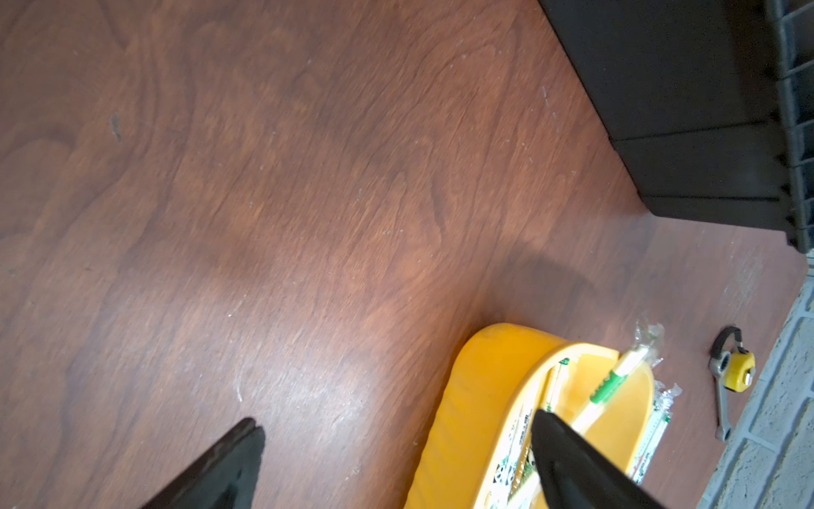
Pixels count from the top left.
In the wrist camera image, does the gripper need to move up or down to point straight at the large black toolbox seen at <696, 73>? up
Exercise: find the lateral displacement from the fingertips to the shallow yellow plastic storage box seen at <504, 361>. In cm, please. Positive means left. -6.2
What lateral offset separates the large black toolbox seen at <696, 73> from the gripper's fingertips (cm)? Positive means left. -16.3
Moving forward 10 centimeters along where it's aimed, does the hand stay short of the shallow yellow plastic storage box seen at <504, 361>? No
In the direction the gripper is pointing, how far off is the large black toolbox seen at <696, 73> (cm)? 12.1
